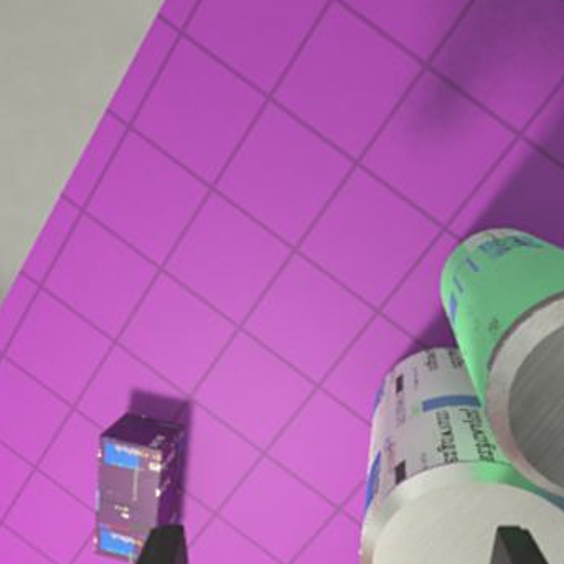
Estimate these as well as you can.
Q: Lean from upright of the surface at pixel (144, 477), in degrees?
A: 90 degrees.
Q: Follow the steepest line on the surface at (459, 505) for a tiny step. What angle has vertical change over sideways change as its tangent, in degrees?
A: 0 degrees.
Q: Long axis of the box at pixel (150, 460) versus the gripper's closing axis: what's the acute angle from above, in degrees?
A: 82 degrees.
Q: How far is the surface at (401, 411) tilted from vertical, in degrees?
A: 0 degrees.
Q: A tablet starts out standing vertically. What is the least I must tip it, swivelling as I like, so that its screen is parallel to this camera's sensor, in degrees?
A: 72 degrees.
